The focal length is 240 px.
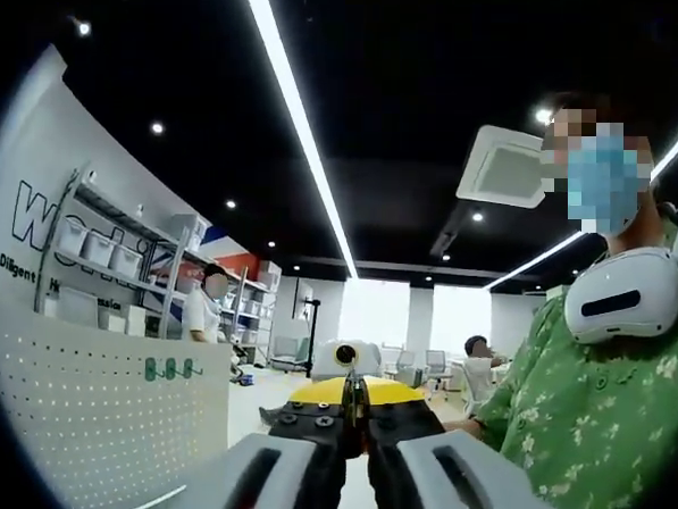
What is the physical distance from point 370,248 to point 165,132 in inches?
157.90

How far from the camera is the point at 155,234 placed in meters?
2.064

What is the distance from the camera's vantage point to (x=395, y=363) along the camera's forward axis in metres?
5.379

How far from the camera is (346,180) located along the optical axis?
2.820 meters

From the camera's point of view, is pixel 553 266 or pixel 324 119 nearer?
pixel 324 119

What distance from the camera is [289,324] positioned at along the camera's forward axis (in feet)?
19.196

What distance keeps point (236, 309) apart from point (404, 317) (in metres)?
4.176

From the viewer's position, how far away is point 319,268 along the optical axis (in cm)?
633.5

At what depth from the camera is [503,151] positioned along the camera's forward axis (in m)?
1.317

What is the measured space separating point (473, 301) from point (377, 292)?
261.6 cm

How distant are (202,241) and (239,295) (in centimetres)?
110.8

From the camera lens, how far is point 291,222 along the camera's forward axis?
4004mm

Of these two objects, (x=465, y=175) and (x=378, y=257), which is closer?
(x=465, y=175)

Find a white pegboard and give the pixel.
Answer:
[95,418]

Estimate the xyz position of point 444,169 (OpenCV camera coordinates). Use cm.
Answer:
(112.2, -92.3, 229.6)

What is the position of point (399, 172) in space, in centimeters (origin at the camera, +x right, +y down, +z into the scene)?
(66.3, -92.7, 252.2)

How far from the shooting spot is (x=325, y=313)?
6213 mm

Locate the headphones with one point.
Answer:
(620, 295)

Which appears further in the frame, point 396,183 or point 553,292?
point 553,292

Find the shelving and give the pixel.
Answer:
(107,253)
